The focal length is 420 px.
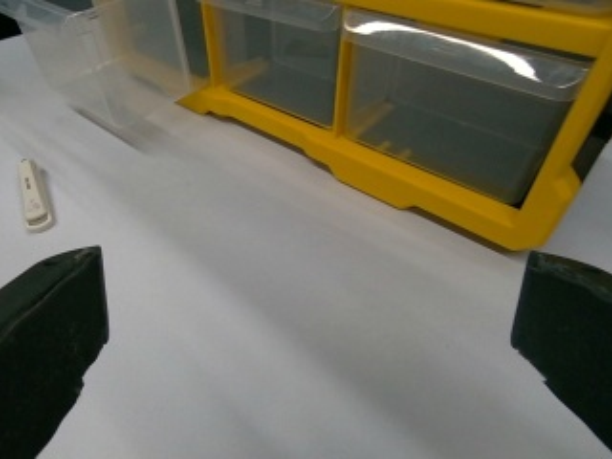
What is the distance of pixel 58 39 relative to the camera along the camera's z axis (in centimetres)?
26.8

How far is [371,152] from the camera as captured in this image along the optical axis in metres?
0.28

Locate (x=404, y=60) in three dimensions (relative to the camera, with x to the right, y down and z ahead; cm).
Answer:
(5.3, -9.3, 23.2)

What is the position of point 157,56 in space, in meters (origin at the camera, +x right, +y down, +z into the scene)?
(-0.107, -0.125, 0.290)

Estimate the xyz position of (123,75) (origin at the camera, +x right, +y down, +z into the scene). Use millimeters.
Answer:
(-126, -107, 276)

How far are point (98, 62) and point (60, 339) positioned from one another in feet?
0.82

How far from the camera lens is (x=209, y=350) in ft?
0.64

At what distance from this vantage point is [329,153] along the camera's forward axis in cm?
28.2

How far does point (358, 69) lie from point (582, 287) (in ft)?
0.68

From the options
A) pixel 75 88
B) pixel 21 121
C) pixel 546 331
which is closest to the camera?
pixel 546 331

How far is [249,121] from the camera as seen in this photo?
12.69 inches

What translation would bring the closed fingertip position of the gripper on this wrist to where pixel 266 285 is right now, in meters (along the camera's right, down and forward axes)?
(-0.020, 0.024, 0.111)

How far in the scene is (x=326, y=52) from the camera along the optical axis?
262 millimetres

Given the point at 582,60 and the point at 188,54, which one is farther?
the point at 188,54

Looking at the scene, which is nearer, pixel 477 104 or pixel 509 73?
pixel 509 73

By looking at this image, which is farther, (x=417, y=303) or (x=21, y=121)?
(x=21, y=121)

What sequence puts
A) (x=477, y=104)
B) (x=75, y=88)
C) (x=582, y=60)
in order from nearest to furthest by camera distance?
(x=582, y=60)
(x=477, y=104)
(x=75, y=88)

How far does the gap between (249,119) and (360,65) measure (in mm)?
104

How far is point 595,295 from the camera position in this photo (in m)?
0.07

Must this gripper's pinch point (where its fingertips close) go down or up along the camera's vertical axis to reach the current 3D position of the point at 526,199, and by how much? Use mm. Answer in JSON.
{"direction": "up", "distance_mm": 21}

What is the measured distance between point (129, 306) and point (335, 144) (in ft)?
0.54

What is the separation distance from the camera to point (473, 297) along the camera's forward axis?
8.79 inches

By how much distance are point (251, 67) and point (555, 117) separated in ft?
0.66

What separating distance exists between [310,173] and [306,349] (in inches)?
5.45

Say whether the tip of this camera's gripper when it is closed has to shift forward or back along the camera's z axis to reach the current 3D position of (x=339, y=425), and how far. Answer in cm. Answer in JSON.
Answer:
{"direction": "forward", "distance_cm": 6.0}

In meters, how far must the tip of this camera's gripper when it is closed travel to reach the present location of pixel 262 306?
0.11

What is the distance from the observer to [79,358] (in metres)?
0.07
